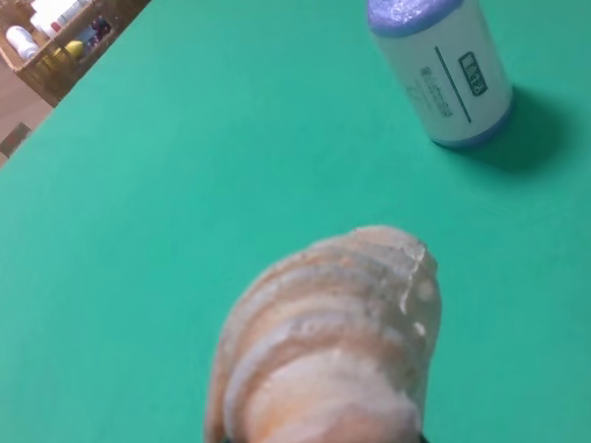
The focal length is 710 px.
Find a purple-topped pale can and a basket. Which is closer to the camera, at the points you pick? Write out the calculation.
Purple-topped pale can: at (444, 58), depth ~ 43.4 cm
Basket: at (62, 18), depth ~ 138.4 cm
Depths: 43.4 < 138.4
Answer: purple-topped pale can
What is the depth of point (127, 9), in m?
1.331
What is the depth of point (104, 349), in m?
0.551
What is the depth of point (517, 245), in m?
0.445
